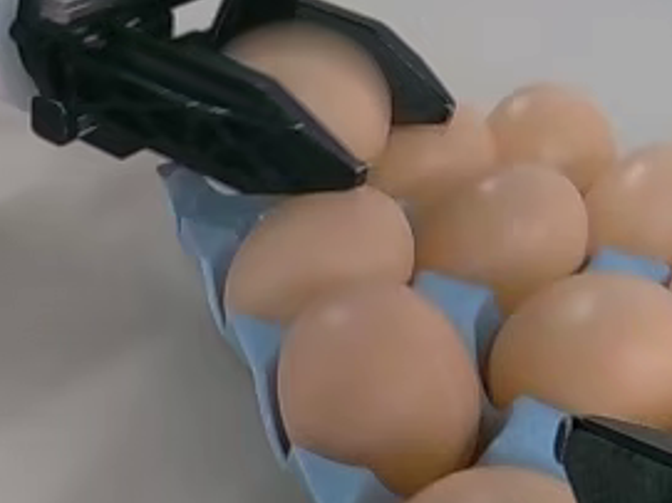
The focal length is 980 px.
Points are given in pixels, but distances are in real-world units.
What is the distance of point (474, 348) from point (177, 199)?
99 millimetres

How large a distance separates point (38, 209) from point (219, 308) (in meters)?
0.112

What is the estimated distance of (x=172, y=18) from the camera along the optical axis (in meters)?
0.266

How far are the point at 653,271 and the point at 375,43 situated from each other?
0.094m

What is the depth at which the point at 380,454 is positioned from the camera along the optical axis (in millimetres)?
193

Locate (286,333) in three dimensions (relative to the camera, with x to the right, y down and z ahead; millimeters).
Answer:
(-11, 18, 218)

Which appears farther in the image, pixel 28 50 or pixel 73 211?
pixel 73 211

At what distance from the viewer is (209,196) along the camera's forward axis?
27.5 centimetres

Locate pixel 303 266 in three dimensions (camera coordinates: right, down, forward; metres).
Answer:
(-0.008, 0.004, 0.227)

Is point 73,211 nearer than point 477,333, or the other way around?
point 477,333

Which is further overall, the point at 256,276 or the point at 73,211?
the point at 73,211

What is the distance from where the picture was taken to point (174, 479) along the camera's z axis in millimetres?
221

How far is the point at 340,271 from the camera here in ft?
0.748

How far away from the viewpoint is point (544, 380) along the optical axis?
0.691 ft

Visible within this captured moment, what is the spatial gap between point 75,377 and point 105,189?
107 millimetres

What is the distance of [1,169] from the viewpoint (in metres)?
0.347

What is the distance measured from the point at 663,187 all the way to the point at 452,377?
10.1cm

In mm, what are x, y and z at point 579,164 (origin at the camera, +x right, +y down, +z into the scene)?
(69, -24, 302)

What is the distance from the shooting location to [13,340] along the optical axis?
0.853 feet

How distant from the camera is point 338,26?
0.917ft
